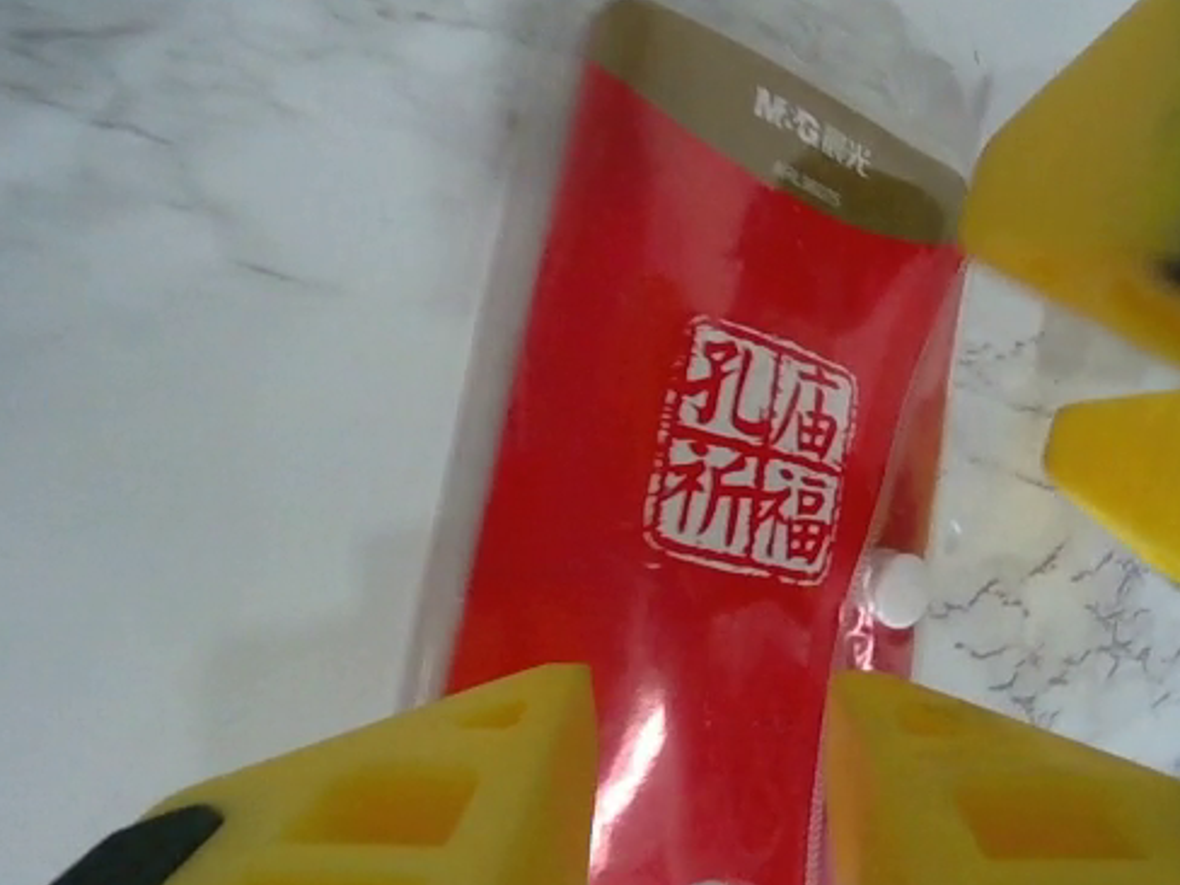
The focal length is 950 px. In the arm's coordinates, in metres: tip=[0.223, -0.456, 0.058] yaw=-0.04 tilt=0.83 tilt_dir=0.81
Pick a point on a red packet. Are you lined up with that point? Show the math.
Red packet: at (743, 453)
Spot straight below the gripper: (548, 662)
Gap right in the picture ≈ 0.030 m
Gap up in the picture ≈ 0.028 m
Picture right, in the arm's axes = (cos(yaw), sin(yaw)) = (cos(-0.04), sin(-0.04)) = (0.999, -0.040)
Picture up, in the arm's axes = (-sin(yaw), cos(yaw)) = (0.040, 0.999)
Move = gap right × picture right + gap up × picture up = 0.030 × (0.999, -0.040) + 0.028 × (0.040, 0.999) = (0.031, 0.027) m
New position = tip + move = (0.223, -0.456) + (0.031, 0.027) = (0.254, -0.429) m
Length of the move = √(0.031² + 0.027²) = 0.041 m
Lined up (within 0.02 m)? 0.041 ≥ 0.02, so no
